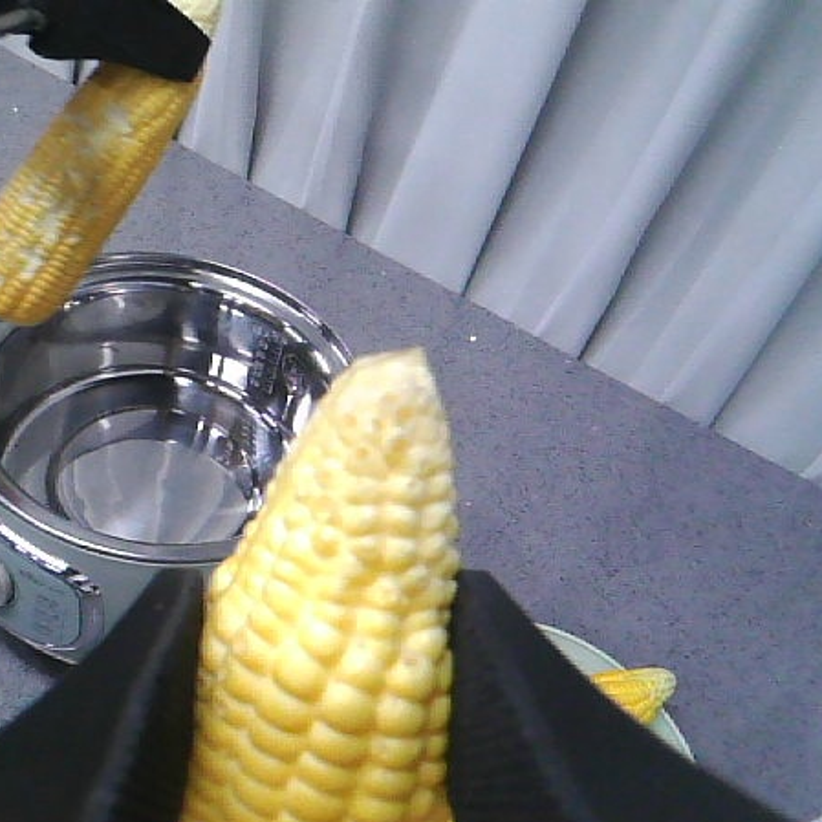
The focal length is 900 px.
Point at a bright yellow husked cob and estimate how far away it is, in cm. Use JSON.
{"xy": [64, 200], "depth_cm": 33.9}
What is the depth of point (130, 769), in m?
0.080
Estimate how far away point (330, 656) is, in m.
0.105
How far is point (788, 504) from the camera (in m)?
0.758
